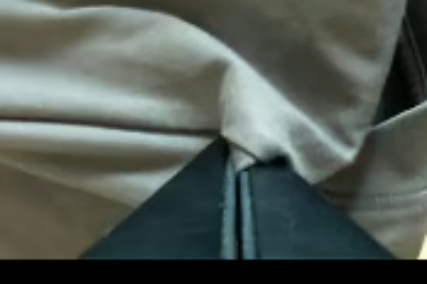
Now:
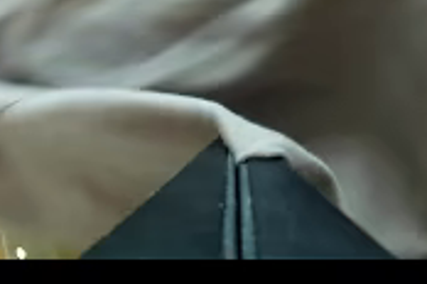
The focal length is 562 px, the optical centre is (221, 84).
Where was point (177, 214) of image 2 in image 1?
on the gripper
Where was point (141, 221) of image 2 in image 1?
on the gripper
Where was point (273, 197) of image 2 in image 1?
on the gripper
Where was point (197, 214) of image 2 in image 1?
on the gripper
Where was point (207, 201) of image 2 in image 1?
on the gripper
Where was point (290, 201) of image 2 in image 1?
on the gripper
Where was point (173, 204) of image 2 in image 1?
on the gripper
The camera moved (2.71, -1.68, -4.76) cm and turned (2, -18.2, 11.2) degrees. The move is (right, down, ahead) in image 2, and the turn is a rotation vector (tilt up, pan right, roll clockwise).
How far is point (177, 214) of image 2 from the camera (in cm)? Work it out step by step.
Match in image 1: it moves with the camera, so can't triangulate
Depth ≈ 11.2 cm
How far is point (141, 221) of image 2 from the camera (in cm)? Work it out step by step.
Match in image 1: it moves with the camera, so can't triangulate
Depth ≈ 10.9 cm
